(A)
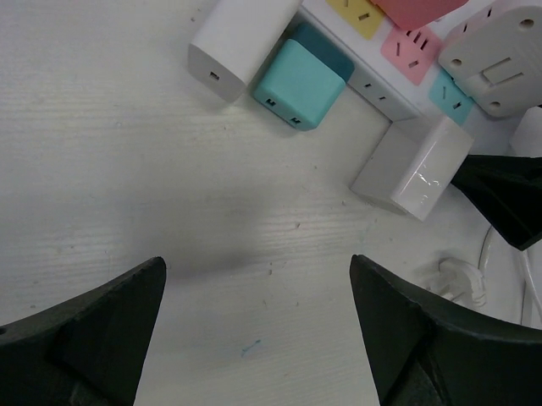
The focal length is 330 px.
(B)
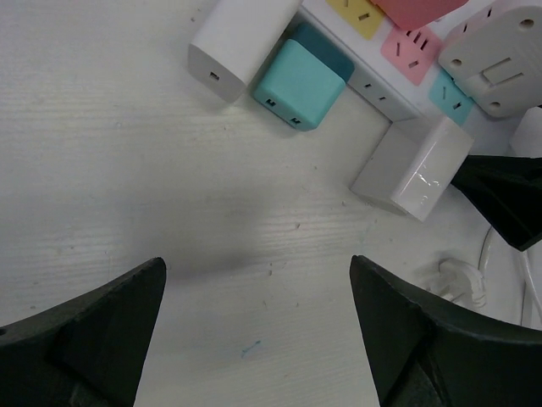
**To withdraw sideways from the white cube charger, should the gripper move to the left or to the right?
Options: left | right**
left

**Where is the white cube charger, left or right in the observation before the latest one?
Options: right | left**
right

